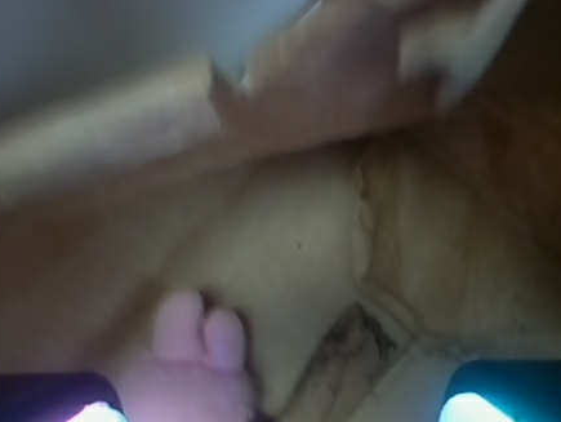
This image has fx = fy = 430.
Input: Compare the spot at [237, 18] with the spot near [332, 382]: which one is closer to the camera? Tell me briefly.
Output: Should be the spot near [332, 382].
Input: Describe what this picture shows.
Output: A blurry, dim close-up shows a pink object with two rounded bumps on a tan and brown surface, with dark gripper tips glowing at the bottom corners.
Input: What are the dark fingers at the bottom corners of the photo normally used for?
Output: Gripping and holding objects
Input: Depth of the bunny near [201, 389] from the viewer? No need to be exact. Tell me briefly.
Output: Around 12 cm.
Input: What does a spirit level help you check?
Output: It helps you check whether a surface is perfectly horizontal or vertical.
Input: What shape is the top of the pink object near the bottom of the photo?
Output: It has two short, rounded bumps side by side, like a pair of ears.
